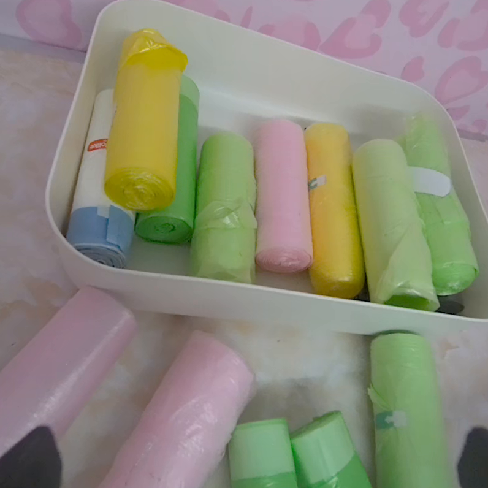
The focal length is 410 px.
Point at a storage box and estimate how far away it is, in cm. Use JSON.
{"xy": [261, 77], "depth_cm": 42.6}
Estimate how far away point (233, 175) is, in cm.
33.2
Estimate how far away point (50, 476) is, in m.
0.091
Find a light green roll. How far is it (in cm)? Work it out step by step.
Position in the image: (412, 460)
Edges: (375, 457), (447, 444)
Size in pixels = √((447 - 375)² + (457 - 444)²) = 73 px
Physical size ≈ 4.9 cm
Distance from the camera = focal length · physical size / size in pixels = 410 · 4.9 / 73 = 27.5 cm
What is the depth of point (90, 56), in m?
0.312
